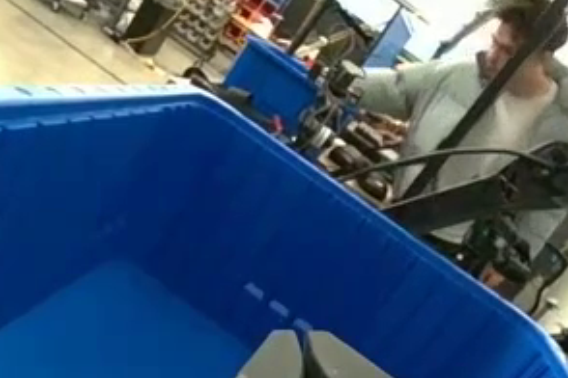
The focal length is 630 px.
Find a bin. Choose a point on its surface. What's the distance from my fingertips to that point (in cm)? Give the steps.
Where the fingertips would meet: pixel (313, 365), depth: about 11.0 cm
Bin: pixel (265, 74), depth: about 210.2 cm
Forward = object depth - fingertip depth = 210.2 - 11.0 = 199.2 cm
Right of the fingertips: about 2.5 cm
Down from the fingertips: about -63.0 cm
Distance = sqrt(forward^2 + right^2 + down^2) = sqrt(199.2^2 + 2.5^2 + (-63.0)^2) = 208.9 cm
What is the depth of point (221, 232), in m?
0.688
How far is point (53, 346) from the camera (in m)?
0.495
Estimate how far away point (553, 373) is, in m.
0.535
